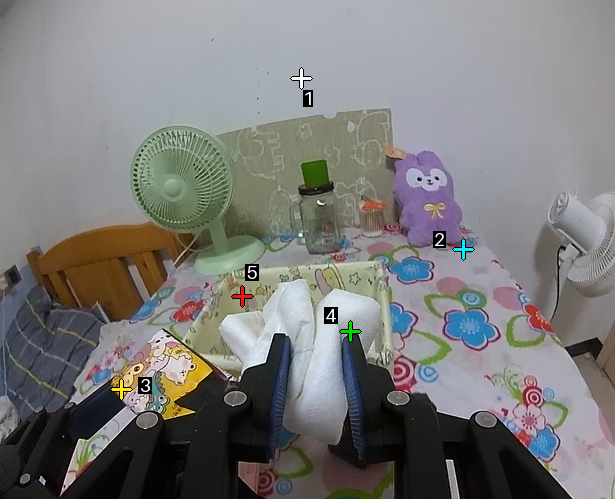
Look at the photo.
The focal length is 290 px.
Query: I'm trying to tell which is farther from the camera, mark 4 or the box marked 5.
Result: the box marked 5
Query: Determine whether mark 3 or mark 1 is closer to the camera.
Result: mark 3
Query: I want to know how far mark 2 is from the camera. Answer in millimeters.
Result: 517 mm
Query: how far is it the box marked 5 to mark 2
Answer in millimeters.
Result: 427 mm
